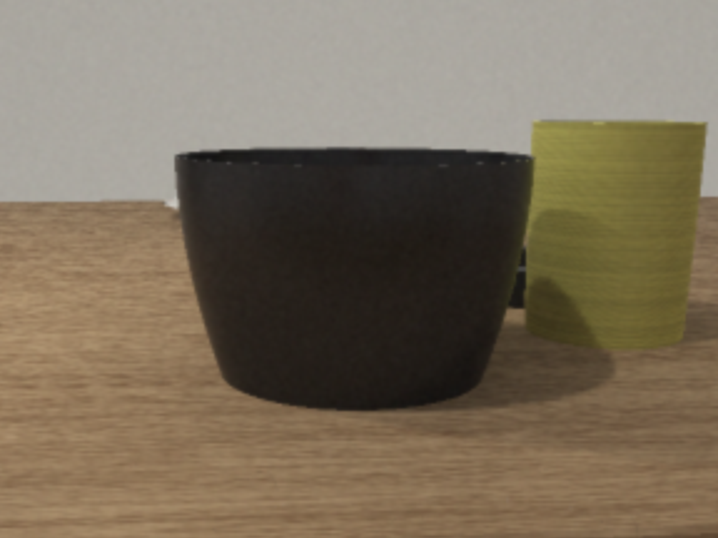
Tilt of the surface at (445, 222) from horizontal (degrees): 85°
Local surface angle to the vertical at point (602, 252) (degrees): 1°
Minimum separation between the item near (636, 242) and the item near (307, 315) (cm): 4 cm
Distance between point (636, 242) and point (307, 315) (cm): 20 cm
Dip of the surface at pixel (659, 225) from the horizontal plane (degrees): 89°
